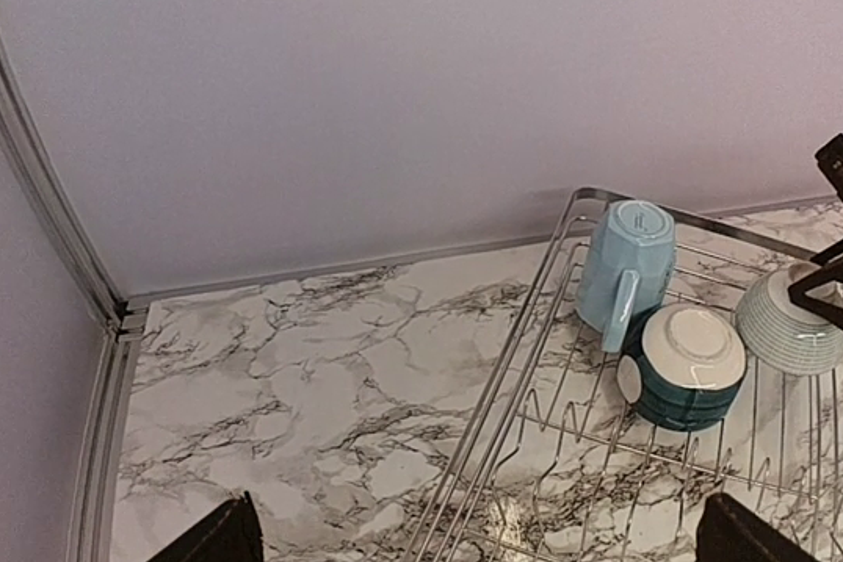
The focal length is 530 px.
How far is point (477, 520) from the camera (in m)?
0.38
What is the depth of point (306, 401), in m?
0.45
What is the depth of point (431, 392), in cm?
46.4
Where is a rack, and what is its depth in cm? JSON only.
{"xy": [561, 514], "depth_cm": 38.0}
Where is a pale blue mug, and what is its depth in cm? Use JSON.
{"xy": [630, 255], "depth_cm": 41.6}
